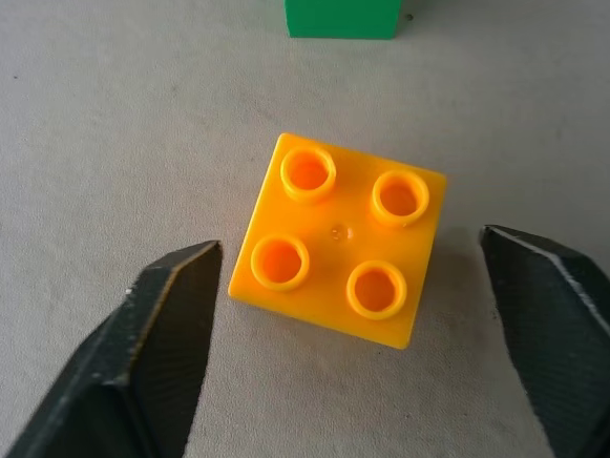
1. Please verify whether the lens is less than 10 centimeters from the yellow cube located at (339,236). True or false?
True
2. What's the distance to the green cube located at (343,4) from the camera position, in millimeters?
108 millimeters
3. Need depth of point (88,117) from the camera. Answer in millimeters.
115 millimeters
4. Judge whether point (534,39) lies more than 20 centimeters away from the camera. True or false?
False
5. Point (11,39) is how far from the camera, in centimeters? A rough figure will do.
12 centimeters
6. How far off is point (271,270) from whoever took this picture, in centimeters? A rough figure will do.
8 centimeters
